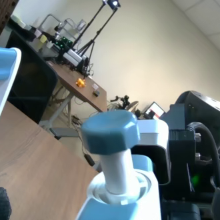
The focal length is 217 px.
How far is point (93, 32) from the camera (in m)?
3.195
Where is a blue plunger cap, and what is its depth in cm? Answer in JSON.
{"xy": [110, 134], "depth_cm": 6.5}
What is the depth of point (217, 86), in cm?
386.8
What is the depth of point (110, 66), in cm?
342.8
